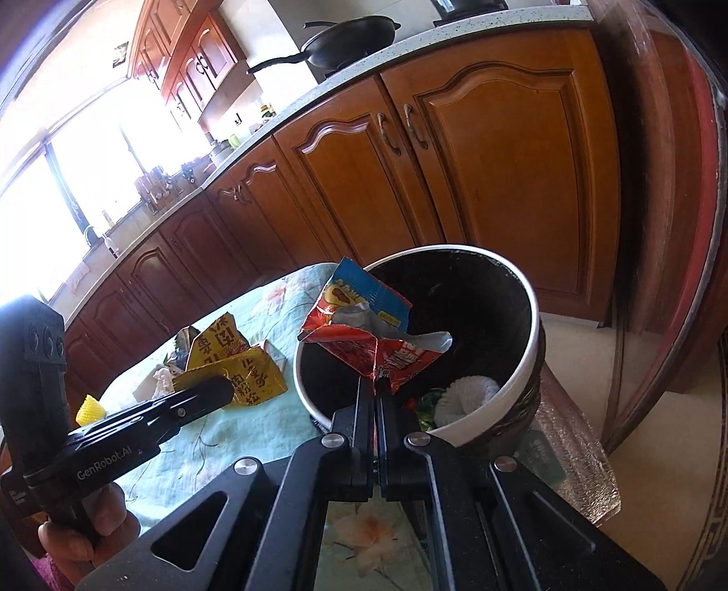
By my estimate, the spot at 222,175 is 111.5 centimeters from the camera.
Comparing the spot at 393,186 with the spot at 355,413, the object at greater depth is the spot at 393,186.
The estimated depth of the spot at 341,117 from the camera is 58.0 centimeters.
Of the spot at 421,292 and the spot at 326,127, the shallower in depth is the spot at 421,292.
Measured from the camera, the spot at 548,391 is 39.5 centimeters away.
